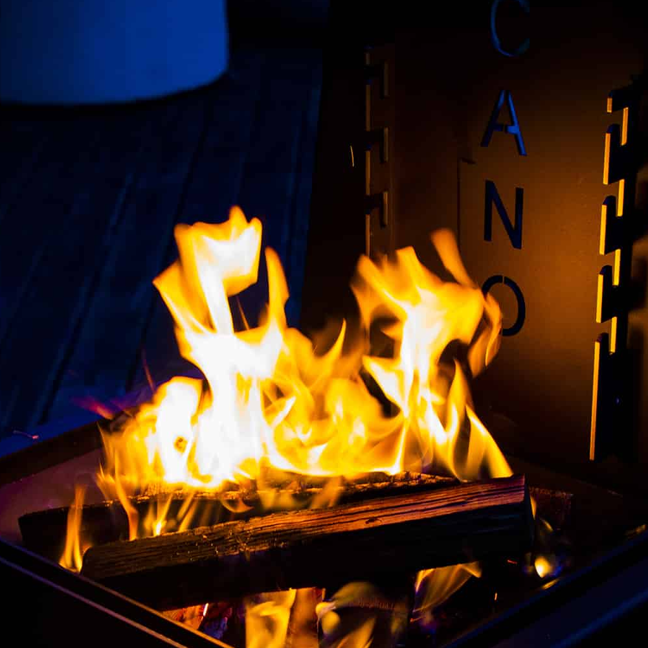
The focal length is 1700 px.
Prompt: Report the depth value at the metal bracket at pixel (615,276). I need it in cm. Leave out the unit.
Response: 130.5

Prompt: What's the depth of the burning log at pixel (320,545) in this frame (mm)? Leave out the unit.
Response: 1239

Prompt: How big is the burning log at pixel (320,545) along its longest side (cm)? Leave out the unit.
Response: 32.4

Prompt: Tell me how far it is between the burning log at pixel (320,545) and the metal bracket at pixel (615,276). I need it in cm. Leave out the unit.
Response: 30.9

